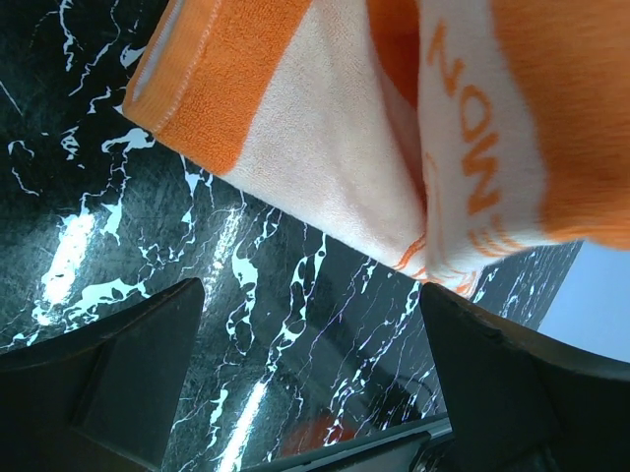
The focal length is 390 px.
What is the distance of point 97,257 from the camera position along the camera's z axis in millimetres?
184

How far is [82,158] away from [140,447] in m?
0.124

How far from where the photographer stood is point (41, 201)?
0.160 meters

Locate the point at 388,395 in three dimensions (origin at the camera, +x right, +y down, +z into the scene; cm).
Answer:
(8.5, 18.5, 45.2)

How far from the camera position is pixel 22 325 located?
174mm

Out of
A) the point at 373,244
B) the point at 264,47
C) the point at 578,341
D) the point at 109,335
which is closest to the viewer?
the point at 109,335

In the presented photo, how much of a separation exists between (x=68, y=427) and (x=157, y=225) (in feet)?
0.459

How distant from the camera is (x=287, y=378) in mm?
314

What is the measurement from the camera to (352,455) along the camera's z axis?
455mm

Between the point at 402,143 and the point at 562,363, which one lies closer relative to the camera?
the point at 562,363

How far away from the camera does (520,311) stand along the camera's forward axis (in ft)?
2.200

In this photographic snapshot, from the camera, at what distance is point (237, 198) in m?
0.221

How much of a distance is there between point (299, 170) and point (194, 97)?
2.88 inches

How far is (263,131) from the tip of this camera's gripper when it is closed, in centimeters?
9.0

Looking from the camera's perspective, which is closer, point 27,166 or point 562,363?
point 562,363

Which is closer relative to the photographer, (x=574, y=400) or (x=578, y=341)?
(x=574, y=400)

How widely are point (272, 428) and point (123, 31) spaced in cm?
30.3

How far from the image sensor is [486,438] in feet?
0.307

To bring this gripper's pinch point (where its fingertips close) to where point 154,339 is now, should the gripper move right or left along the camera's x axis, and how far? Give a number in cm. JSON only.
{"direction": "left", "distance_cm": 4.2}

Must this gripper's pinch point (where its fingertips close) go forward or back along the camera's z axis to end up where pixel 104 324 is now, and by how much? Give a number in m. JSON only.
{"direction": "back", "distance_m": 0.055}

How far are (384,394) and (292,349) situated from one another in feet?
0.632

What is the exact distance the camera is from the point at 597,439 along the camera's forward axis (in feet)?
0.197

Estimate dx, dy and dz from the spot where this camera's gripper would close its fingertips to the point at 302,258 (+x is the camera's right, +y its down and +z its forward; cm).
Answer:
(-0.8, -0.6, 12.4)

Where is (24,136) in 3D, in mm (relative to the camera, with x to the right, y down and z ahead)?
(-114, -41, 148)

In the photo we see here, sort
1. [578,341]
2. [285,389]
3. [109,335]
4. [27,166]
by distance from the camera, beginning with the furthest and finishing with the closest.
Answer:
1. [578,341]
2. [285,389]
3. [27,166]
4. [109,335]

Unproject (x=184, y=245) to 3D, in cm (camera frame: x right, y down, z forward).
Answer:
(-7.3, 0.3, 21.1)
